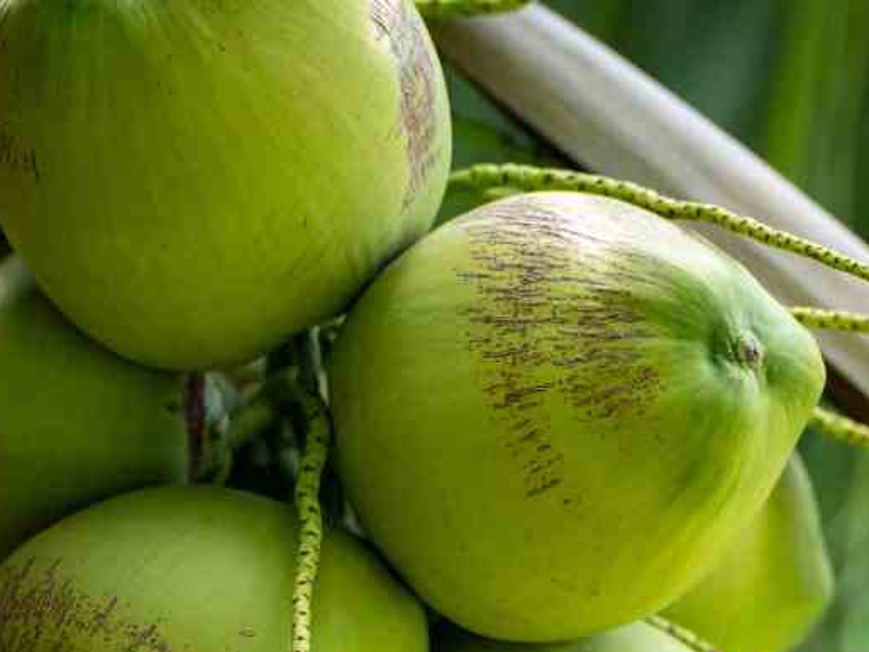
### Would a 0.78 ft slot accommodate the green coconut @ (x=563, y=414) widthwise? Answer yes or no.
yes

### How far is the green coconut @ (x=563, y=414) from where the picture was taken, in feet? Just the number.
4

